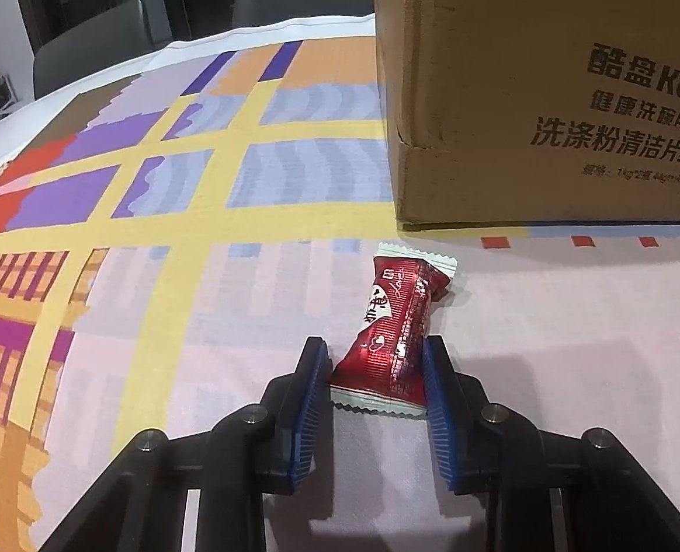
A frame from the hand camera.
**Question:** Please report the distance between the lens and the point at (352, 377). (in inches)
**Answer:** 4.2 in

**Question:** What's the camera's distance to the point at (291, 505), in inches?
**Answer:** 3.9 in

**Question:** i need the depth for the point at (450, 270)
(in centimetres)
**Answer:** 13.5 cm

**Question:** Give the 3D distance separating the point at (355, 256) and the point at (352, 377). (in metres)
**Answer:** 0.065 m

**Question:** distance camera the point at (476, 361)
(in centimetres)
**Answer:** 12.3 cm

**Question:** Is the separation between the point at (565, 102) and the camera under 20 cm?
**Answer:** Yep

